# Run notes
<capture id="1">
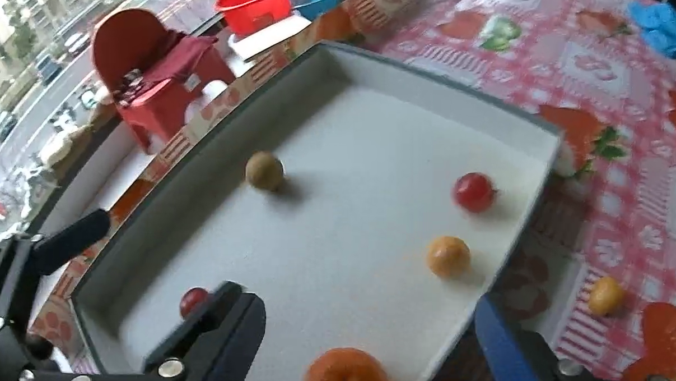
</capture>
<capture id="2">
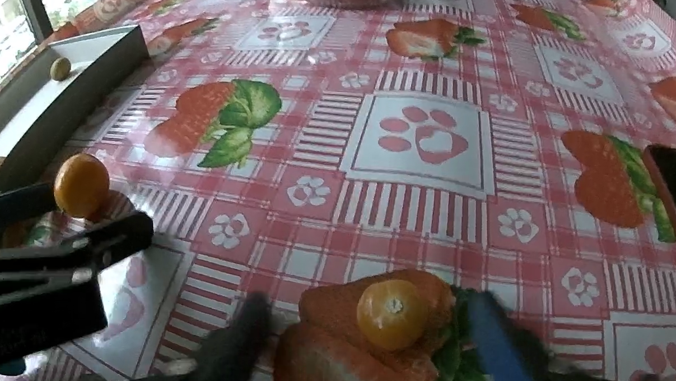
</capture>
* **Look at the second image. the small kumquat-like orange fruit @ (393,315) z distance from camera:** 9.5 cm
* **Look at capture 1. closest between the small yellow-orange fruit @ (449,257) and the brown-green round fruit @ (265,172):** the small yellow-orange fruit
